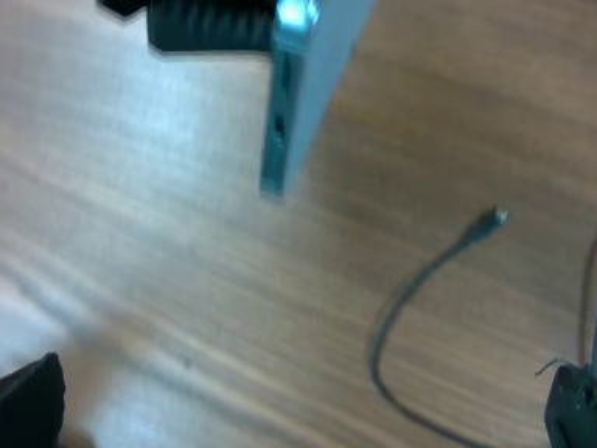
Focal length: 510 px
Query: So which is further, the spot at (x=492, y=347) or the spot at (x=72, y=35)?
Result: spot at (x=72, y=35)
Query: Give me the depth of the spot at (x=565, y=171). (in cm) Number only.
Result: 38.4
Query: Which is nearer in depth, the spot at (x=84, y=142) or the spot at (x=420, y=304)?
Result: spot at (x=420, y=304)
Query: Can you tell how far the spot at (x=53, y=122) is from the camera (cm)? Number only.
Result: 47.4
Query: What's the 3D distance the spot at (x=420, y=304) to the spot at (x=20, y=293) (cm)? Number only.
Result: 35.5
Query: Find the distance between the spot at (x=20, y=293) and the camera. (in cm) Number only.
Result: 46.3
